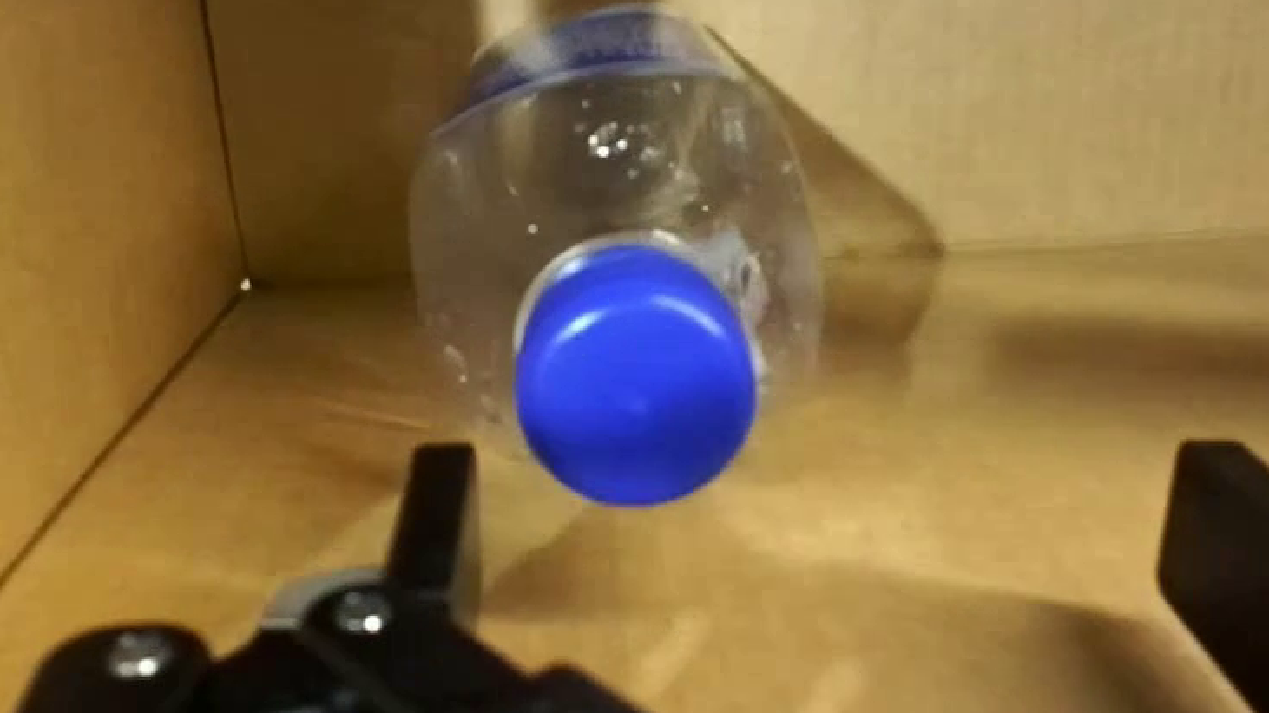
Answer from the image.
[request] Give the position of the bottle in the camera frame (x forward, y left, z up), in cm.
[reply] [15.7, -0.3, 1.4]
